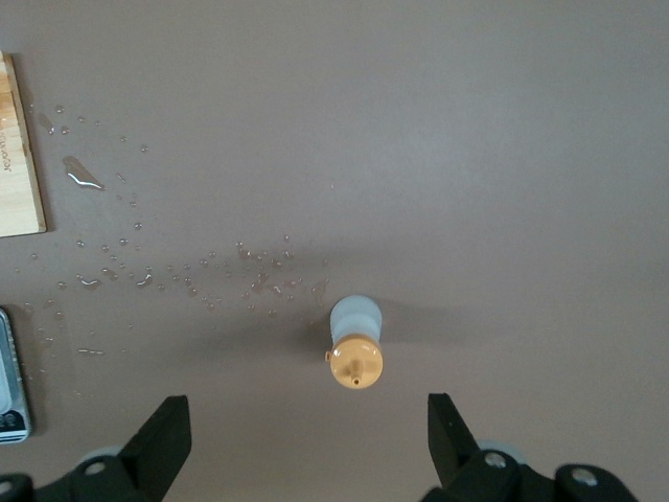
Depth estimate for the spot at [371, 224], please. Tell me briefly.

I'd estimate 0.548 m.

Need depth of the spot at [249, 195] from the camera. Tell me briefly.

It's roughly 0.549 m from the lens.

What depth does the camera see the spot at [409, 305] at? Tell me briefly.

0.560 m from the camera.

